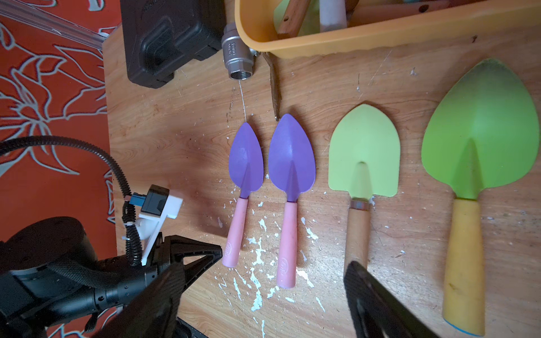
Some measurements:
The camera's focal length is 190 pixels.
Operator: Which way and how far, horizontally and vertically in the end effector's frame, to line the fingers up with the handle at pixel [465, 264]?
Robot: right by 17.1 centimeters, then down by 5.6 centimeters
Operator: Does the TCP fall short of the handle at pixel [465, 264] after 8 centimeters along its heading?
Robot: no
